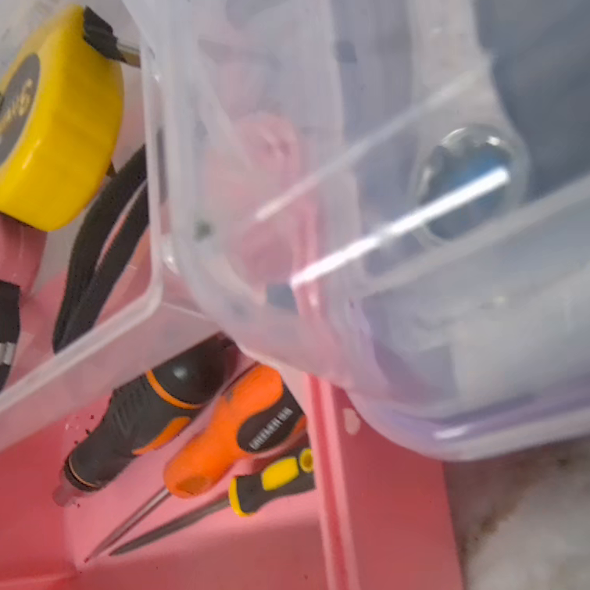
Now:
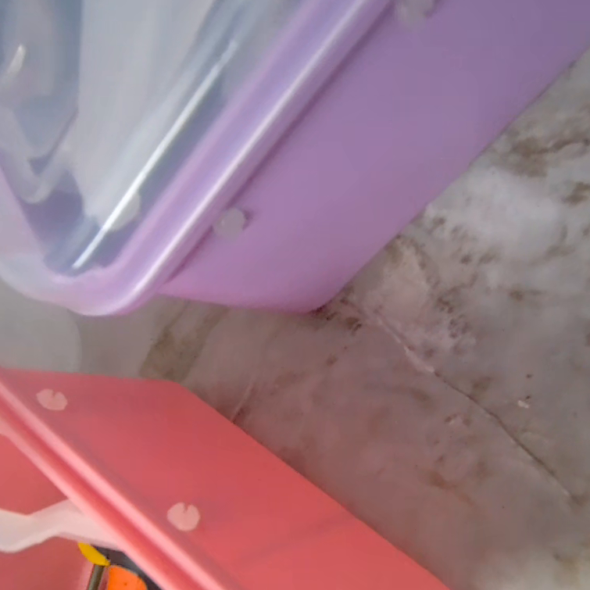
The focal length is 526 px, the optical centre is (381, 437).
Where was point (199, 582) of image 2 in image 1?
moved
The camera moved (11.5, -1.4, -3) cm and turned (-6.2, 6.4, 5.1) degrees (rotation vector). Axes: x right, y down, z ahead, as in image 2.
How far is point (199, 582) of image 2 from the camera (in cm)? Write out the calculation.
Same point in image 1: it moved, so can't triangulate
Depth ≈ 9.5 cm
